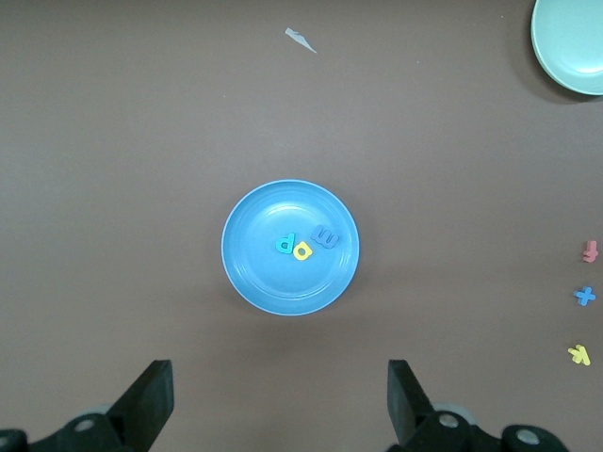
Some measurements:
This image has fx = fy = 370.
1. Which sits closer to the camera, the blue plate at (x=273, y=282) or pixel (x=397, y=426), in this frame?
Pixel (x=397, y=426).
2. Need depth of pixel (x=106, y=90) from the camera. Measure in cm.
Roughly 52.5 centimeters.
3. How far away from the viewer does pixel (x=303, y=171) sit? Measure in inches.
Roughly 21.3 inches.
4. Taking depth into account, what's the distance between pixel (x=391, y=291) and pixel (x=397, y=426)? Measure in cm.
Roughly 43.5 centimeters.
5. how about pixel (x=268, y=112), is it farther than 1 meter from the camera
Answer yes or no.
No.
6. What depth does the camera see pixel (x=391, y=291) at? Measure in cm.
Roughly 55.7 centimeters.
